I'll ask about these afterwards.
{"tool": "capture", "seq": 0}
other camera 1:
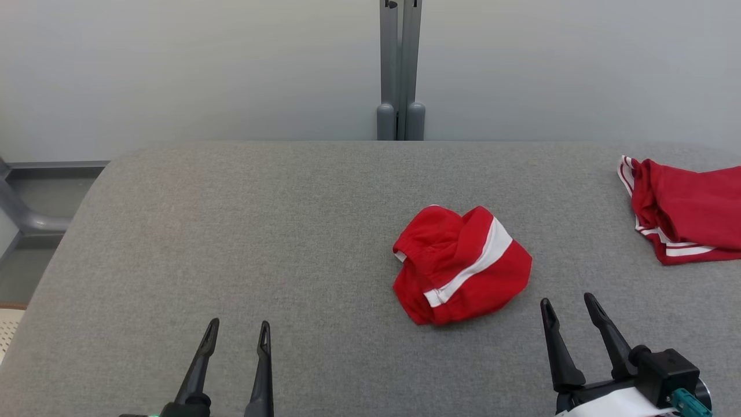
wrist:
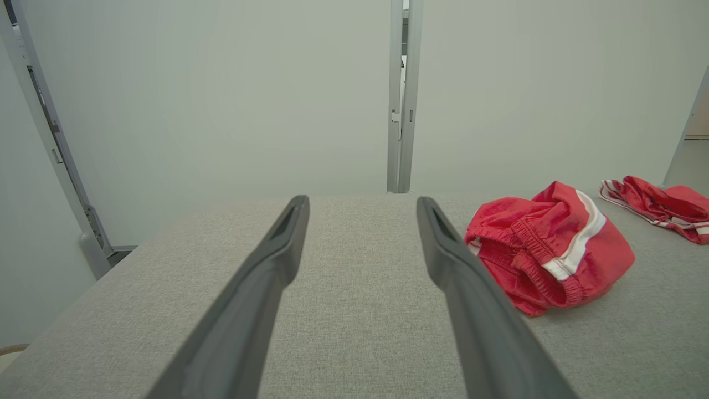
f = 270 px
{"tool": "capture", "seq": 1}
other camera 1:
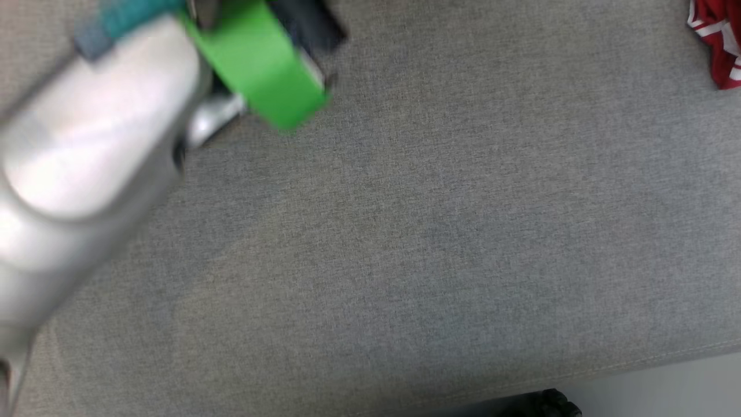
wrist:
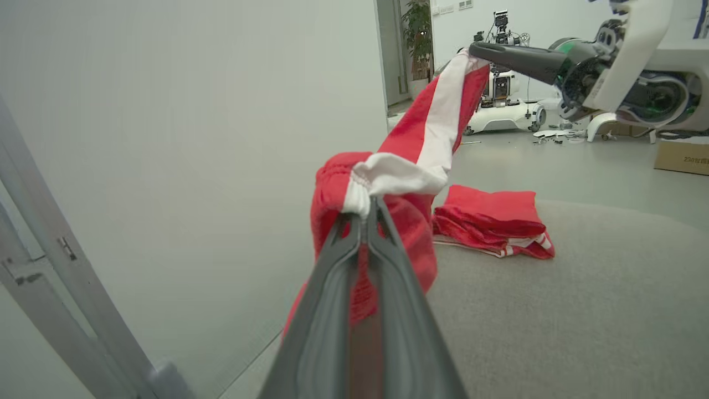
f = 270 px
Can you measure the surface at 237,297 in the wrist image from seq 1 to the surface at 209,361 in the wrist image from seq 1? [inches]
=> Approx. 5.0 inches
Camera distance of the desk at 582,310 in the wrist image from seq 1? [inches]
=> Approx. 10.9 inches
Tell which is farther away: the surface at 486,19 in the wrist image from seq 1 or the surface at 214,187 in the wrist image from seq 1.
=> The surface at 486,19 in the wrist image from seq 1
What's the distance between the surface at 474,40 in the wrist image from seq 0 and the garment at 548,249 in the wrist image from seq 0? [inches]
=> Approx. 26.8 inches
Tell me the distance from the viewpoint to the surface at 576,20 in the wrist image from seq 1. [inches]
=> Approx. 89.7 inches
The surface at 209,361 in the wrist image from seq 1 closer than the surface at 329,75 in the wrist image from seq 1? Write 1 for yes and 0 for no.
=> 1
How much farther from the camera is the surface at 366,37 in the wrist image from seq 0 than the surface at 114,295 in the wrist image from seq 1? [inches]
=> 13.2 inches
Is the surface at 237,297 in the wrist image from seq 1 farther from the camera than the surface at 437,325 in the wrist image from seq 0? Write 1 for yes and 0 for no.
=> 1
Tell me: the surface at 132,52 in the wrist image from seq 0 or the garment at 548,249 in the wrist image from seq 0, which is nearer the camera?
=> The garment at 548,249 in the wrist image from seq 0
